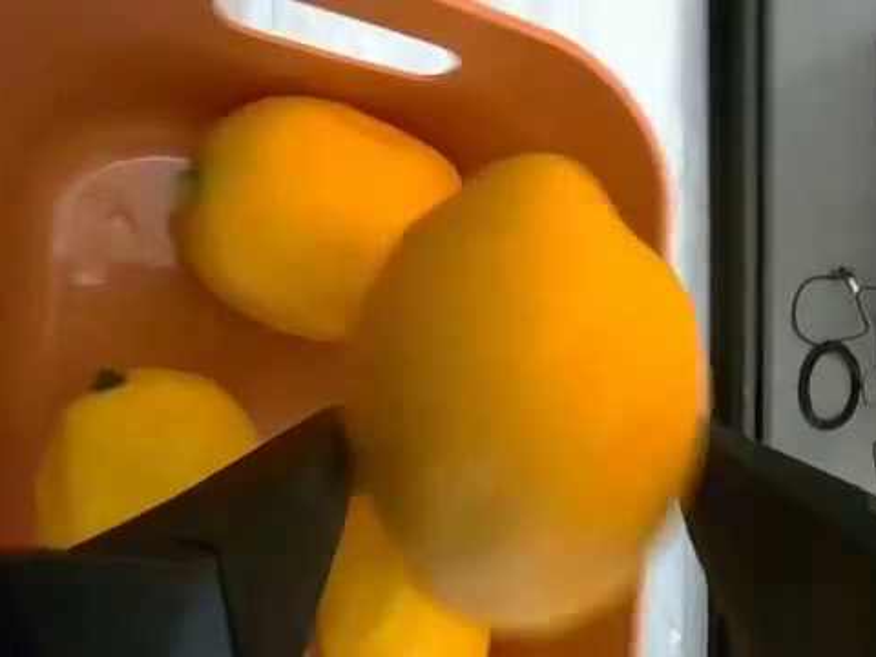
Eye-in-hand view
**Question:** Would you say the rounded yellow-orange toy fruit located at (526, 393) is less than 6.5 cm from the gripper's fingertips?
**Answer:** yep

